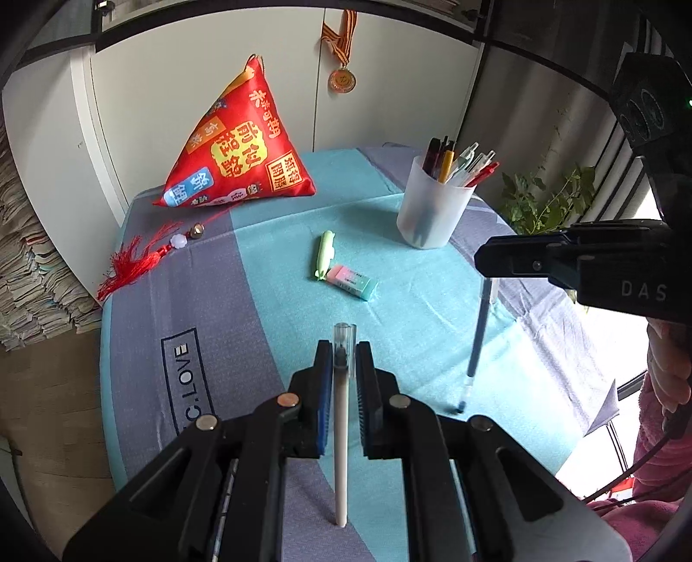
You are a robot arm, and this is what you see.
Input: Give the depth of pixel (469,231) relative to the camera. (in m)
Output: The camera is 0.349 m from pixel (469,231).
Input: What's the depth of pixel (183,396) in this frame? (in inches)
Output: Roughly 6.8 in.
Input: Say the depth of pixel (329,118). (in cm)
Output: That's 58.5 cm.
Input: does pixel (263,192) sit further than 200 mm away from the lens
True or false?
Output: true
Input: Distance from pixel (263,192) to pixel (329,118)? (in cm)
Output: That's roughly 41.4 cm.
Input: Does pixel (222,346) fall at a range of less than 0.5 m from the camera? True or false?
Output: true
